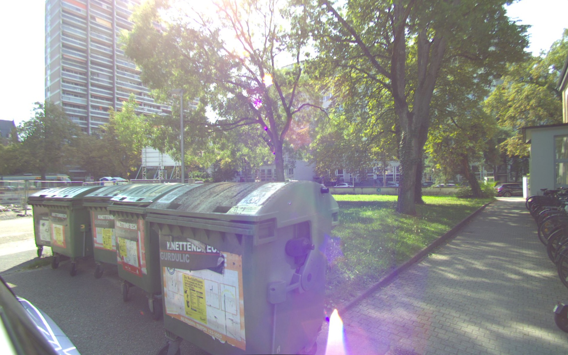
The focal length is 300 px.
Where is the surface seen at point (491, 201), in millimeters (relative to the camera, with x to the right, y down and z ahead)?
(12964, 1504, 18086)

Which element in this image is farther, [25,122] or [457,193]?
[25,122]

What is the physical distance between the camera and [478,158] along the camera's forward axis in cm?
2229

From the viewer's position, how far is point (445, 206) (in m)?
13.9

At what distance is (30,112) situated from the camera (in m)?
39.6

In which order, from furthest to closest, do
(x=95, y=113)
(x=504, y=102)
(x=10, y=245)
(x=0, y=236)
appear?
1. (x=95, y=113)
2. (x=504, y=102)
3. (x=0, y=236)
4. (x=10, y=245)

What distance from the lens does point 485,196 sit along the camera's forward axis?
21183mm

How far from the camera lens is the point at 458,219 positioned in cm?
951

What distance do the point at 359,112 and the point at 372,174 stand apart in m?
4.85

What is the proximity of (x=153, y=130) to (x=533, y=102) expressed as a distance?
104 feet

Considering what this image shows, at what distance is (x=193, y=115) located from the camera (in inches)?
625

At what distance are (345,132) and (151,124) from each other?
43.3 ft

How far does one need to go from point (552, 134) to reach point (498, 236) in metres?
9.02

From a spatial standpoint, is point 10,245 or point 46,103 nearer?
point 10,245

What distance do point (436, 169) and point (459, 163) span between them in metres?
2.38

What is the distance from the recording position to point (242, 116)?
17.8m

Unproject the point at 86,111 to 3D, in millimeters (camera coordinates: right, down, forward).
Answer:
(-48987, -16085, 74733)

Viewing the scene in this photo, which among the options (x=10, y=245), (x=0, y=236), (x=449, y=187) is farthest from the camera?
(x=449, y=187)

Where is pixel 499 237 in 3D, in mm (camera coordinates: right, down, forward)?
(5452, 1466, 7309)

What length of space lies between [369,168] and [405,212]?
686 centimetres

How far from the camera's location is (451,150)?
21775mm

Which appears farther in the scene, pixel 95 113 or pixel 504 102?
pixel 95 113

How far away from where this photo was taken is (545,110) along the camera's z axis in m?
25.0
